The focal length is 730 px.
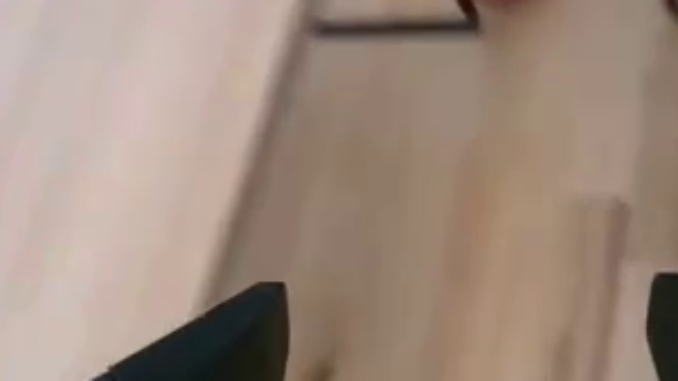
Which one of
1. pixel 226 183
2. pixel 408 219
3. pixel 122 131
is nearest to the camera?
pixel 226 183

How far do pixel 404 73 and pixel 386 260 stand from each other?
0.112 metres

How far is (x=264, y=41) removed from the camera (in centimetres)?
26.7

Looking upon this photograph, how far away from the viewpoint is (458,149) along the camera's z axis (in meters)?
0.382

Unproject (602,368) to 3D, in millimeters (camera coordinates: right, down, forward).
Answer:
(114, 77, 306)

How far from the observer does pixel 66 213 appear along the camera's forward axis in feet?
0.921

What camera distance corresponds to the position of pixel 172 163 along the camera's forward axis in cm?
26.5

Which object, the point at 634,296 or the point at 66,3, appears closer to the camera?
the point at 634,296

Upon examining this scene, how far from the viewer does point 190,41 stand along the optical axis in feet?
0.939

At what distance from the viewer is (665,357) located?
97 millimetres

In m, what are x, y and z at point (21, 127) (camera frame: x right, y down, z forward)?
(-0.130, -0.026, 0.314)

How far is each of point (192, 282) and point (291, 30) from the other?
95 mm

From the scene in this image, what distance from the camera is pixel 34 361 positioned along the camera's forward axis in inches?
10.13

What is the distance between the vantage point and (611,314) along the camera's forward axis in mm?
312

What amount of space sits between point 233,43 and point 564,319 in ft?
0.609

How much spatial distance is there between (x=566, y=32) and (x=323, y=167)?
153 millimetres

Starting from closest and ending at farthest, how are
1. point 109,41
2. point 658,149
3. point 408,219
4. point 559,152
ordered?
point 109,41, point 658,149, point 559,152, point 408,219

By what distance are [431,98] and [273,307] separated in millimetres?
318

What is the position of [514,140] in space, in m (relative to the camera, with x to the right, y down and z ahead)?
(0.091, -0.025, 0.368)

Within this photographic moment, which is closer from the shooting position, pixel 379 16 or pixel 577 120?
pixel 577 120

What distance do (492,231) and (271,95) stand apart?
0.489ft

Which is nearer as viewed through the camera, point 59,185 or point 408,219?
point 59,185

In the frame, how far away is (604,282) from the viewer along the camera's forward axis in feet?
1.047
